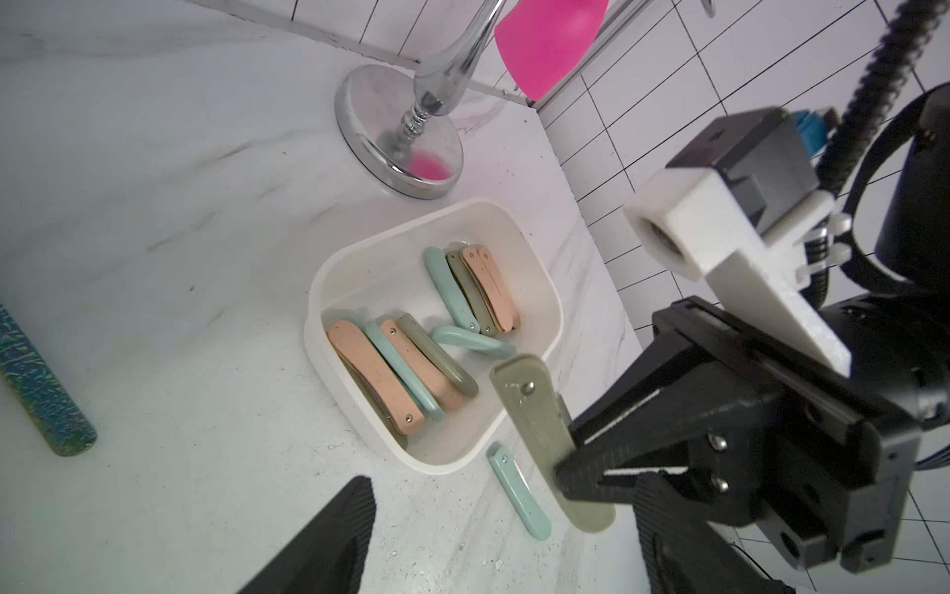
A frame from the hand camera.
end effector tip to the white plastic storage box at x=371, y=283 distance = 237 mm
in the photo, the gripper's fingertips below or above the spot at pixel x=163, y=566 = above
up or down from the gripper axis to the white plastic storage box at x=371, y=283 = down
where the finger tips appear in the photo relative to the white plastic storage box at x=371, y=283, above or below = below
